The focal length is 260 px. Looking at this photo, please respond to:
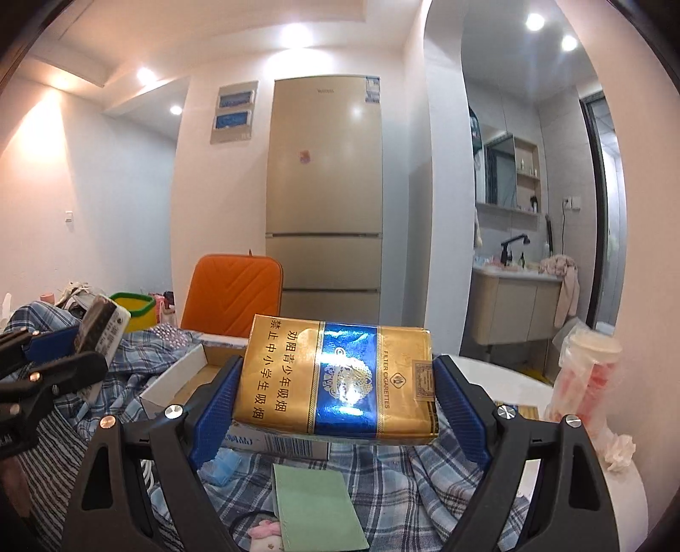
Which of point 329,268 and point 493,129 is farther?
point 493,129

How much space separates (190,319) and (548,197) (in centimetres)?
243.8

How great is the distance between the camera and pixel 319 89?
995mm

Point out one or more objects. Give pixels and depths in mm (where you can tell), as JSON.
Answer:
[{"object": "open cardboard box", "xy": [187, 374], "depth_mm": 353}, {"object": "tissue pack", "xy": [102, 324]}, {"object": "green card", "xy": [316, 505], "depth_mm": 164}, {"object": "white table", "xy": [628, 500]}]

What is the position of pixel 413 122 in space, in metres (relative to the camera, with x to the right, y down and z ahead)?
(0.464, -1.028, 1.356)

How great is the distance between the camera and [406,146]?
153.2 centimetres

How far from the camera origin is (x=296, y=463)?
0.724 ft

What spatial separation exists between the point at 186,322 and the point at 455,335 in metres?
1.261

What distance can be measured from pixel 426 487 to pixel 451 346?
4.112 feet

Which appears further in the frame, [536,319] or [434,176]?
[536,319]

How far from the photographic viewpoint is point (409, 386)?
104mm

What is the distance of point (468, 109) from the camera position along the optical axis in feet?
3.462

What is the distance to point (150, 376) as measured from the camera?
0.336 metres

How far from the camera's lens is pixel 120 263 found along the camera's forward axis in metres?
2.241

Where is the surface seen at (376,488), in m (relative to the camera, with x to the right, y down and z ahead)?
(0.036, 0.197, 0.196)

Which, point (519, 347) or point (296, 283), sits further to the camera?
point (519, 347)

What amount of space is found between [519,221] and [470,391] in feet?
6.739

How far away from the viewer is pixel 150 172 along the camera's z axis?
2.463 meters
